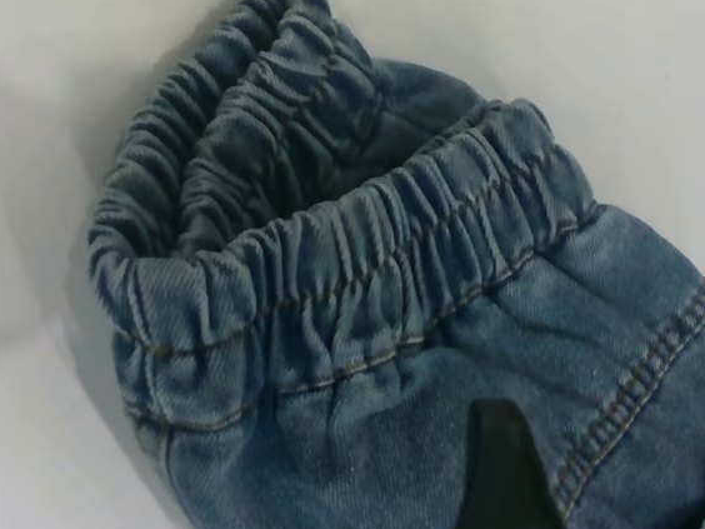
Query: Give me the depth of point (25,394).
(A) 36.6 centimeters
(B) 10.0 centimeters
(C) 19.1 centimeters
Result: C
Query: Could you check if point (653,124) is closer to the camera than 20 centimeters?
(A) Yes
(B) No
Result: B
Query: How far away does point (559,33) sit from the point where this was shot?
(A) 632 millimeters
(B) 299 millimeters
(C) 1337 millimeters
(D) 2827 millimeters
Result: B
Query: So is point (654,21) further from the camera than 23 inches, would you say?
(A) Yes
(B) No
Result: B
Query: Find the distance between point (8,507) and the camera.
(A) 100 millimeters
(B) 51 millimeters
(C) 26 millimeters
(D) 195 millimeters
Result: D
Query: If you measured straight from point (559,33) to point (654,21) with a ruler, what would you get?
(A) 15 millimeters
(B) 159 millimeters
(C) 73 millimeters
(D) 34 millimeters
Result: C
